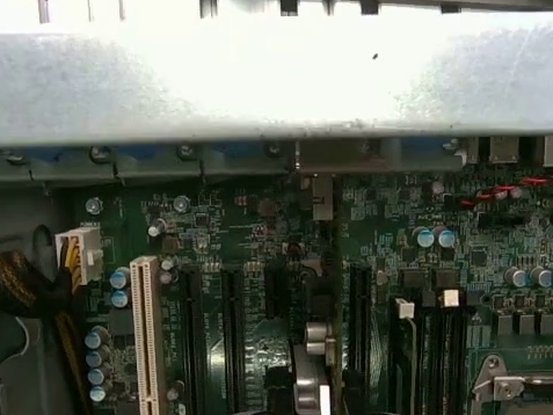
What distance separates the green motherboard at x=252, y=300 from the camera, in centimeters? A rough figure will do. The camera is 22 centimeters from the green motherboard at x=252, y=300.
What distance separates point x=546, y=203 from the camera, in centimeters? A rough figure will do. The camera is 21 centimeters from point x=546, y=203.
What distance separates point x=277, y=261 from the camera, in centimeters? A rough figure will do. The camera is 22 centimeters from point x=277, y=261.
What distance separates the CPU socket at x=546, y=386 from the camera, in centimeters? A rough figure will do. The camera is 22 centimeters from the CPU socket at x=546, y=386.
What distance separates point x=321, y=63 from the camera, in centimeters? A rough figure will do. The camera is 7 centimeters from point x=321, y=63.
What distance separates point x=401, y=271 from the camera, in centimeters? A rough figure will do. The camera is 22 centimeters from point x=401, y=271.
